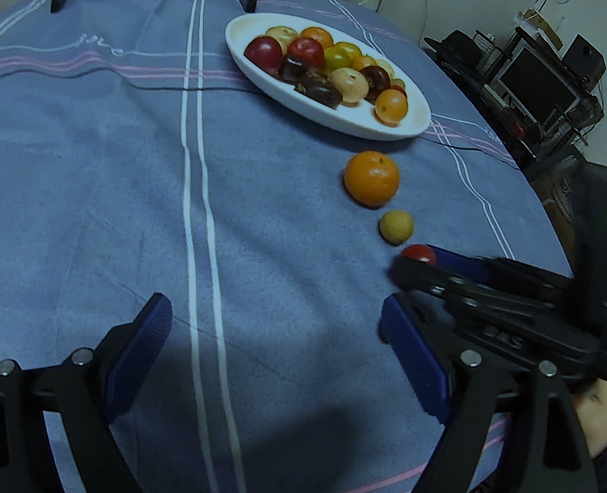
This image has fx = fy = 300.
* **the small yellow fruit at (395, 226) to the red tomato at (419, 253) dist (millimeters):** 29
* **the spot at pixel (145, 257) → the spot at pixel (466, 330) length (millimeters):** 175
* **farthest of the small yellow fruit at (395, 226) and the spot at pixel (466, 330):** small yellow fruit at (395, 226)
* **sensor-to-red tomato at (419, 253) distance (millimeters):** 196
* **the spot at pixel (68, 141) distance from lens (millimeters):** 157
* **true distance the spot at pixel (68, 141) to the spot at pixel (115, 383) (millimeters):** 187
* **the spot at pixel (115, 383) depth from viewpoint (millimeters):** 63
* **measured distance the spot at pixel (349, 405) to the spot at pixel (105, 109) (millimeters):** 252
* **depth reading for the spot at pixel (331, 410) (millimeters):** 145
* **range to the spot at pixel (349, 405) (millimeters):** 150
